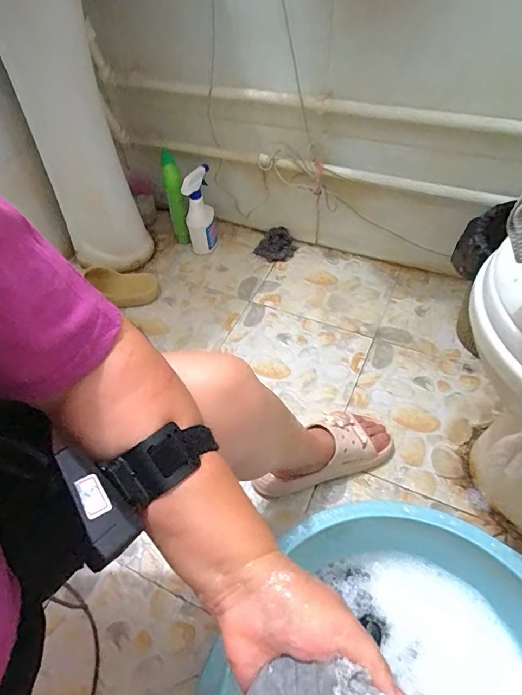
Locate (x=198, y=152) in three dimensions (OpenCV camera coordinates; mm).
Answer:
(-159, -496, 1074)

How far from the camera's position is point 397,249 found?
41.27 inches

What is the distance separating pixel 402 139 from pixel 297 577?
86.1 centimetres

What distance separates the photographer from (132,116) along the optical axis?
1.09 metres

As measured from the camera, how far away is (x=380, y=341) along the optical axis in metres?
0.93

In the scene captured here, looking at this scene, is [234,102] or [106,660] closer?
[106,660]

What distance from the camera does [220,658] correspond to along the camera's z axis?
1.471ft

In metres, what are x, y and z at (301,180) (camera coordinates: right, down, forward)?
(0.095, -0.387, 0.977)

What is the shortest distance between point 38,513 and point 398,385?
2.198ft

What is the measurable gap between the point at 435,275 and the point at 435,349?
0.762 feet

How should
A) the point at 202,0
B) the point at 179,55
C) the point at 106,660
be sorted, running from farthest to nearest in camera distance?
the point at 179,55 > the point at 202,0 > the point at 106,660

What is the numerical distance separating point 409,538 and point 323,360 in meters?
0.41

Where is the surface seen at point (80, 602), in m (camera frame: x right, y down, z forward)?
(-0.269, 0.381, 0.631)

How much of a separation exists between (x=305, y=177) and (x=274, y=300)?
0.29m

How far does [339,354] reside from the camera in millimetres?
914

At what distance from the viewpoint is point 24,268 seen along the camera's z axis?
0.23m

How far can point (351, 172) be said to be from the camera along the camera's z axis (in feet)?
3.06

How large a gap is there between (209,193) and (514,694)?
3.722 feet

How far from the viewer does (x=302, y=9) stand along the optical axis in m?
0.73

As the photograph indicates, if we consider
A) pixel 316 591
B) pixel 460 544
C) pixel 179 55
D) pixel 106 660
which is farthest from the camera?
pixel 179 55

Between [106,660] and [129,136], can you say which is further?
[129,136]

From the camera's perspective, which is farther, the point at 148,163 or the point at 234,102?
the point at 148,163

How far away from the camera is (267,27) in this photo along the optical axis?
0.82 m
